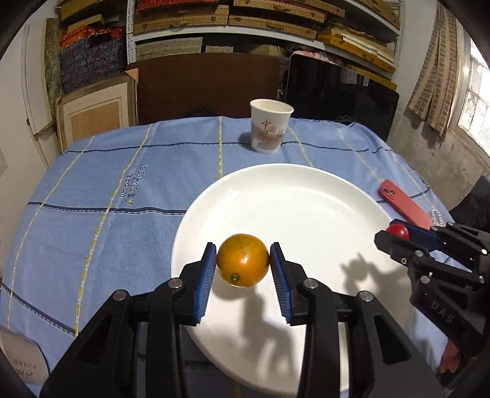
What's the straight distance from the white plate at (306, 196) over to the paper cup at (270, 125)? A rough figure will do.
Roughly 0.13 m in a straight line.

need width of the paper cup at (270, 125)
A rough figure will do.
Roughly 0.06 m.

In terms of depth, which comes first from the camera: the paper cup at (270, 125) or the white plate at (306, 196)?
The white plate, by the look of it.

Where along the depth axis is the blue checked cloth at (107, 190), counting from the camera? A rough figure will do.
I'd estimate 0.23 m.

